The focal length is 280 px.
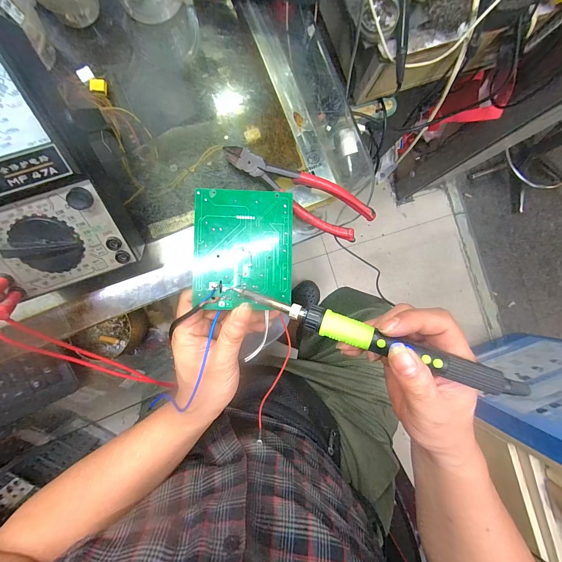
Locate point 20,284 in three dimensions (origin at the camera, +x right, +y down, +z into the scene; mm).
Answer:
(-209, 2, 224)

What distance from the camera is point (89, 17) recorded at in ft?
0.90

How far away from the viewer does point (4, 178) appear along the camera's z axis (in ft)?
0.59

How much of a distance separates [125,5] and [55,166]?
0.694 ft

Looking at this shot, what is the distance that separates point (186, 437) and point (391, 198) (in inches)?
46.24

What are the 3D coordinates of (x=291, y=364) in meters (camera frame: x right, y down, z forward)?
(0.018, 0.153, 0.511)

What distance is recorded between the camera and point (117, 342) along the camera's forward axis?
0.38 m

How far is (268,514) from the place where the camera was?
273 millimetres

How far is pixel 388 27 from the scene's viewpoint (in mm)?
337

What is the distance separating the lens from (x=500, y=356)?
102.0 centimetres

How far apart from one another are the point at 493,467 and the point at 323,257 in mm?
780

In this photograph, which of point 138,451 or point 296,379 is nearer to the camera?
point 138,451

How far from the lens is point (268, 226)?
266 millimetres

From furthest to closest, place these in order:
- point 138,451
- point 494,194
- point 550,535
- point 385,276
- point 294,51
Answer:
point 494,194 > point 385,276 > point 550,535 > point 294,51 > point 138,451

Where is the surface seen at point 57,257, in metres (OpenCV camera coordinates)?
(-0.177, -0.018, 0.221)

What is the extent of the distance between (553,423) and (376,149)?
721 millimetres

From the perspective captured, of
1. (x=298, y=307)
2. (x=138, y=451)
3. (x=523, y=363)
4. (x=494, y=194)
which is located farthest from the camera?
(x=494, y=194)

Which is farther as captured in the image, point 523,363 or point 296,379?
point 523,363

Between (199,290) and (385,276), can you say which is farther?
(385,276)

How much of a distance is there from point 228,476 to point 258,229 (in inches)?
10.27

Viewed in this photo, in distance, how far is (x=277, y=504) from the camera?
0.913ft

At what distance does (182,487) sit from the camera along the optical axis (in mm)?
295

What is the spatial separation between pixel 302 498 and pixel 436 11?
57.4 centimetres
